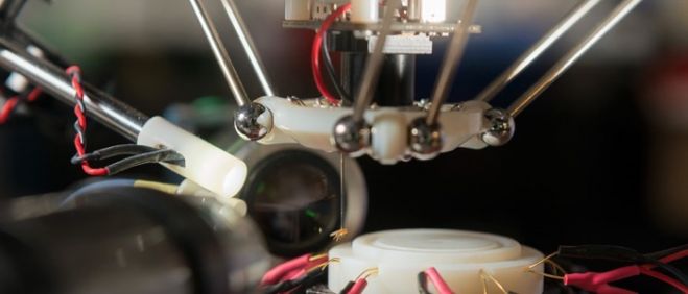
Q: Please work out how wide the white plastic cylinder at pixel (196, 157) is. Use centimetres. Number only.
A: 0.7
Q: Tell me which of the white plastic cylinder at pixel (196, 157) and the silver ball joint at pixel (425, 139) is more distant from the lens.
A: white plastic cylinder
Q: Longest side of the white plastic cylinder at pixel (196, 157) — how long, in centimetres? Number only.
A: 2.1
